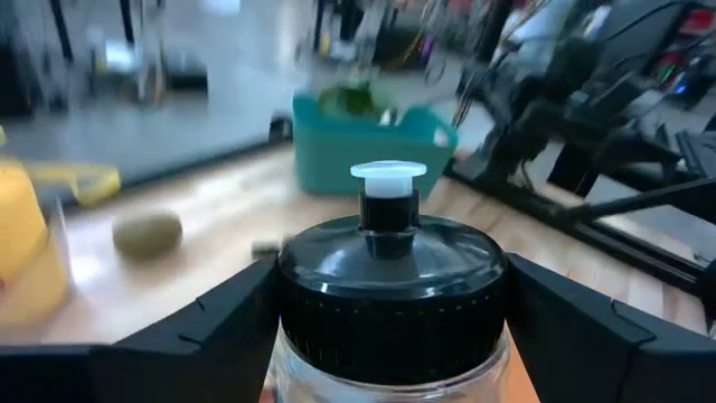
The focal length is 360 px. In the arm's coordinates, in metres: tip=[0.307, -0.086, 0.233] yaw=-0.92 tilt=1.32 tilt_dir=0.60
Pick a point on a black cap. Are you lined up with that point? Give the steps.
Black cap: pixel (391, 269)
Where the gripper would land, going straight down: (394, 267)
Offset right in the picture ≈ -0.007 m
Offset up in the picture ≈ -0.019 m
Picture right, in the arm's axes = (cos(yaw), sin(yaw)) = (cos(-0.92), sin(-0.92)) = (0.606, -0.796)
Picture up, in the arm's axes = (-sin(yaw), cos(yaw)) = (0.796, 0.606)
Move = offset right · picture right + offset up · picture up = -0.007 · (0.606, -0.796) + (-0.019) · (0.796, 0.606) = (-0.019, -0.006) m
Target = tip + move = (0.307, -0.086) + (-0.019, -0.006) = (0.288, -0.092) m
Length of the move = √((-0.019)² + (-0.006)²) = 0.01992 m
Lined up (within 0.02 m)? 0.01992 < 0.02, so yes
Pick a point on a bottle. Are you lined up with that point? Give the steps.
Bottle: pixel (392, 357)
Where the gripper would land, going straight down: (394, 267)
Offset right in the picture ≈ -0.004 m
Offset up in the picture ≈ -0.033 m
Picture right, in the arm's axes = (cos(yaw), sin(yaw)) = (cos(-0.92), sin(-0.92)) = (0.606, -0.796)
Picture up, in the arm's axes = (-sin(yaw), cos(yaw)) = (0.796, 0.606)
Move = offset right · picture right + offset up · picture up = -0.004 · (0.606, -0.796) + (-0.033) · (0.796, 0.606) = (-0.029, -0.017) m
Target = tip + move = (0.307, -0.086) + (-0.029, -0.017) = (0.278, -0.103) m
Length of the move = √((-0.029)² + (-0.017)²) = 0.034 m
Lined up (within 0.02 m)? 0.034 ≥ 0.02, so no
